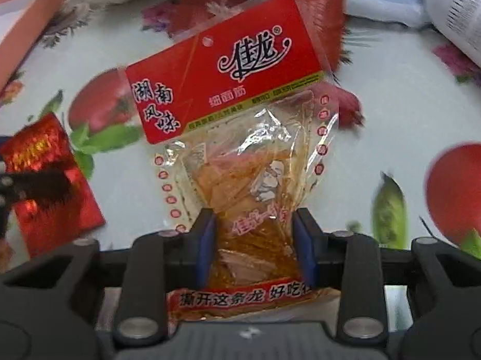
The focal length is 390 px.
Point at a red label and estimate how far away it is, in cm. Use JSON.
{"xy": [258, 54], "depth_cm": 17.1}
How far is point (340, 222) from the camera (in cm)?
18.2
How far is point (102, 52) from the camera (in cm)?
31.2
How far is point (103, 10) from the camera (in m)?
0.361
